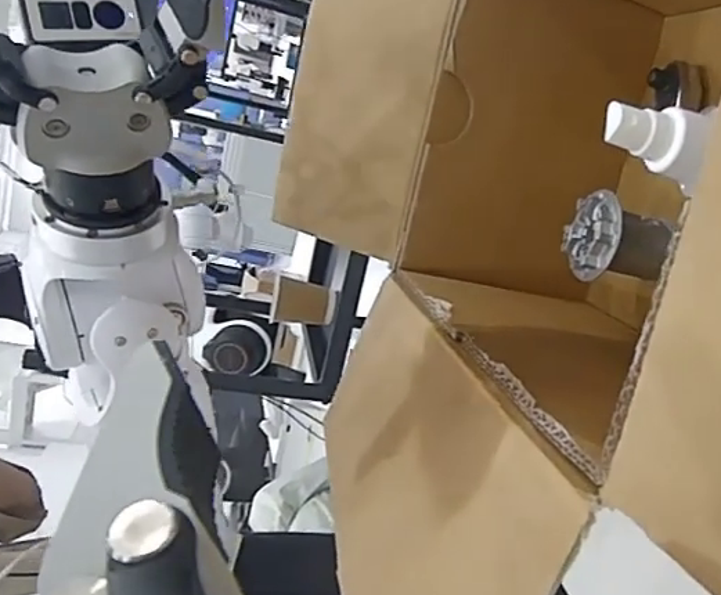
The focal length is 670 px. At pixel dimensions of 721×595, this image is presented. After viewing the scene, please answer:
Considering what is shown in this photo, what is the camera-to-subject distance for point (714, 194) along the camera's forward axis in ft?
0.52

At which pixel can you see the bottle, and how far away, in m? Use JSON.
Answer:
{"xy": [666, 137], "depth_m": 0.234}

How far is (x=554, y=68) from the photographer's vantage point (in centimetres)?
44.8

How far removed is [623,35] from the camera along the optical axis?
1.464 feet

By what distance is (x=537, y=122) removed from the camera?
1.501 ft

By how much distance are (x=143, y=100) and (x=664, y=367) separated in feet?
1.05

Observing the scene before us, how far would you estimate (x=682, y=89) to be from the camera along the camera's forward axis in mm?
382

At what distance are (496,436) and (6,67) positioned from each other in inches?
11.60

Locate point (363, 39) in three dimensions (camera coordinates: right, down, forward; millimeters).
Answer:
(-2, -174, 478)

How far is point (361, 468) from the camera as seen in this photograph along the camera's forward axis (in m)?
0.35

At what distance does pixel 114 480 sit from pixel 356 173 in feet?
1.33

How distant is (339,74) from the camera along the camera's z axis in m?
0.49

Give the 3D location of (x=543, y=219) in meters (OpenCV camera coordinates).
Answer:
(0.128, -0.049, 0.477)

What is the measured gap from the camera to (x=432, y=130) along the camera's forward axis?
45.5cm

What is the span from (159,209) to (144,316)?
0.07 metres
